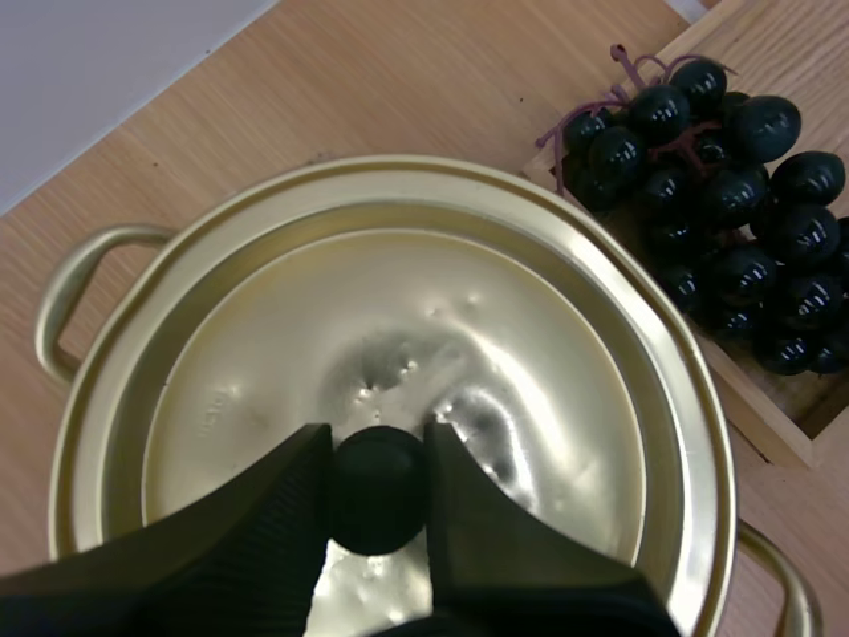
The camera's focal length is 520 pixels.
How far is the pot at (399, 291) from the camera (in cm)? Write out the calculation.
True size ~ 18.5 cm
Opposite edges: (37, 332), (721, 415)
Apparent size = sqrt((721 - 37)**2 + (415 - 332)**2) = 689 px
Distance from the camera = focal length * true size / apparent size = 520 * 18.5 / 689 = 14.0 cm
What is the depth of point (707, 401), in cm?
14.0
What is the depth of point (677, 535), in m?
0.139
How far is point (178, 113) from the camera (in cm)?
24.1
